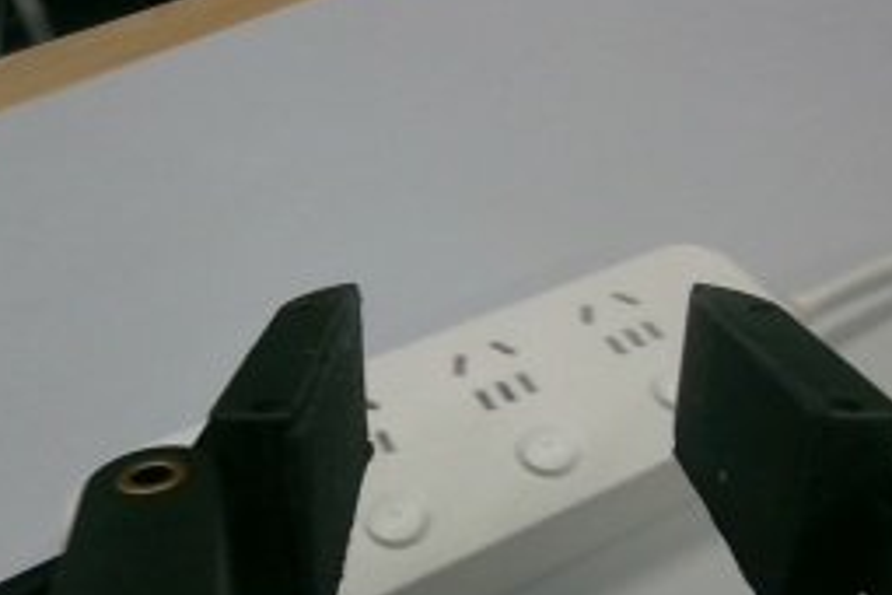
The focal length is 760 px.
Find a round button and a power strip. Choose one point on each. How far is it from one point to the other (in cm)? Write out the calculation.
Round button: pixel (547, 446), depth: about 19.7 cm
Power strip: pixel (519, 404), depth: about 20.7 cm
Difference across the image: about 1.3 cm
Depth difference = 20.7 - 19.7 = 1.0 cm
Distance = sqrt(difference across the image^2 + depth difference^2) = sqrt(1.3^2 + 1.0^2) = 1.6 cm
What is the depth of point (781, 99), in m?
0.358
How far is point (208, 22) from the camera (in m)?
0.442
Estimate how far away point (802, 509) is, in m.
0.080
